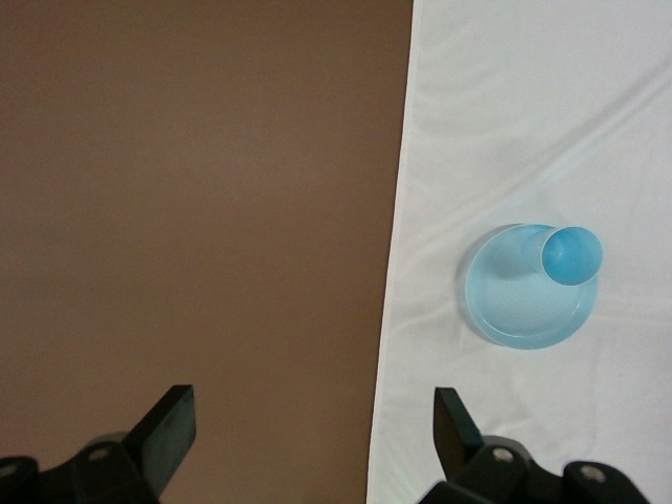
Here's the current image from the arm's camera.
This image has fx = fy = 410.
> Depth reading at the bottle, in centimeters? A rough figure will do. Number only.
not visible
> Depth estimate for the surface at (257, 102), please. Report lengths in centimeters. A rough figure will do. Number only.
58
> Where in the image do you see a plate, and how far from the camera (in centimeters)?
(519, 310), 59cm
